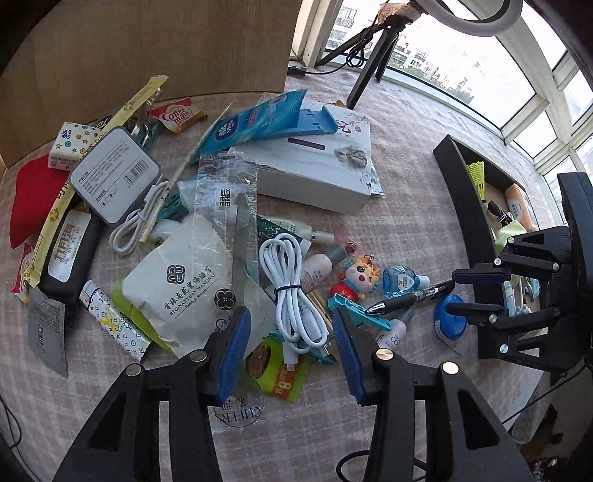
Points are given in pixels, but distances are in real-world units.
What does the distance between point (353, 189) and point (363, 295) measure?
8.4cm

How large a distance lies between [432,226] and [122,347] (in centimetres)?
33.8

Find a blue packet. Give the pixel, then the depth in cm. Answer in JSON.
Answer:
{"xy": [256, 124], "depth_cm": 15.9}

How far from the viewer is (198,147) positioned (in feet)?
0.586

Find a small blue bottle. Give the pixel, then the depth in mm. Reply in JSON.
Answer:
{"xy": [402, 282], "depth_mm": 181}

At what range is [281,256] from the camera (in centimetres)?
15.5

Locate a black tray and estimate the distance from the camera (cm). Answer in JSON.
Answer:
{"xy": [463, 208], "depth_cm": 24.6}

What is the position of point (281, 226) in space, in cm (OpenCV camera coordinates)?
(-1.0, -2.1, 18.6)

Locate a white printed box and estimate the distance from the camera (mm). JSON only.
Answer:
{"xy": [315, 171], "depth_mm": 168}

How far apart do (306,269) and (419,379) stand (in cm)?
11.3

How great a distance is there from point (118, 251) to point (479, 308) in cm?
29.6

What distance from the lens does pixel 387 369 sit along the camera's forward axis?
67 millimetres

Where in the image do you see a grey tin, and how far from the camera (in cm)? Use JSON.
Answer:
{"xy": [115, 176], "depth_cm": 13.7}

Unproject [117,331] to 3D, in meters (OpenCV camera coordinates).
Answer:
(-0.131, 0.060, 0.125)

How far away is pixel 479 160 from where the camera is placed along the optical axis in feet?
0.917

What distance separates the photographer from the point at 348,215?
0.697 ft

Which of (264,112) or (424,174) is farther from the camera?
(424,174)

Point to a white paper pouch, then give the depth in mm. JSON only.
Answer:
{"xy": [182, 274], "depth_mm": 129}

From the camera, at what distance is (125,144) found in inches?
5.45

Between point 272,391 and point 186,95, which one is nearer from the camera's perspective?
point 272,391

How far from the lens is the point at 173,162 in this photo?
192 mm

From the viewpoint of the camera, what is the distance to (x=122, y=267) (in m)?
0.150

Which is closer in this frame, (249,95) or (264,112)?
(264,112)
